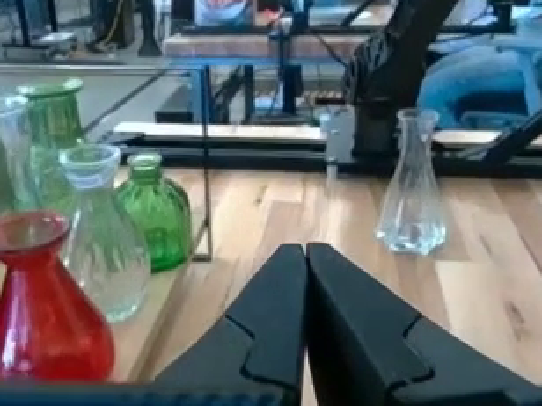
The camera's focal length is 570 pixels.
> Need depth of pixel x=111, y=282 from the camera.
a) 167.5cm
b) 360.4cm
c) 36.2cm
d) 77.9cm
c
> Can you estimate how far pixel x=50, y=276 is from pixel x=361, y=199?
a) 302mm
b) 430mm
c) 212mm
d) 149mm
b
